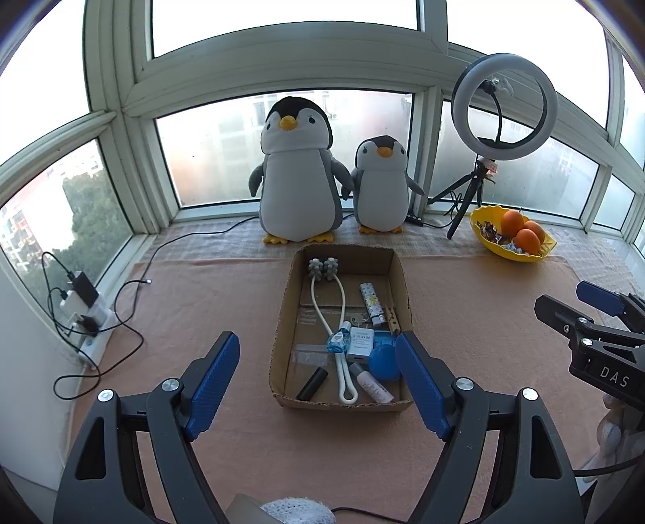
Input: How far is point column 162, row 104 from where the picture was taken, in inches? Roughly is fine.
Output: 15 inches
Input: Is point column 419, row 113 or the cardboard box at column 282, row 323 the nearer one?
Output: the cardboard box at column 282, row 323
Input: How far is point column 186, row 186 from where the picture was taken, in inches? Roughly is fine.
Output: 24 inches
